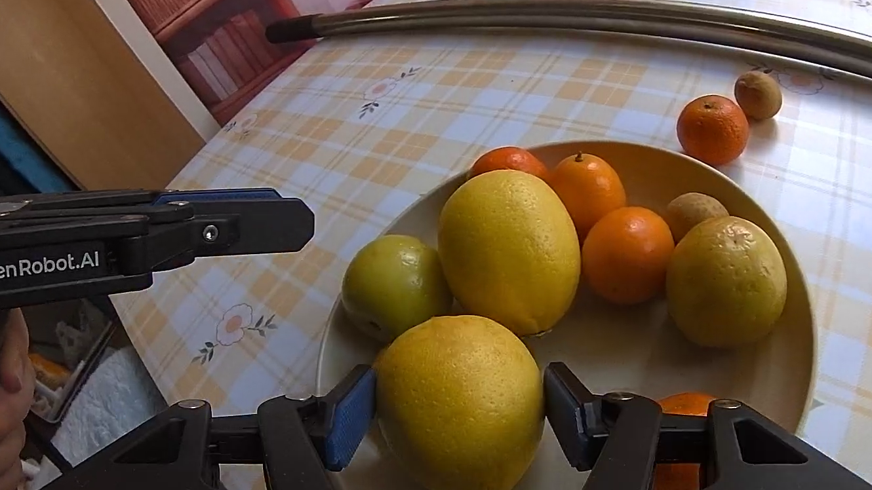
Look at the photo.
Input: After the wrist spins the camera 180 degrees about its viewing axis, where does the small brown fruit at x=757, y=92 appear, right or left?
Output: left
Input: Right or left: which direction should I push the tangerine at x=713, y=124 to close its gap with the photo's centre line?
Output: left
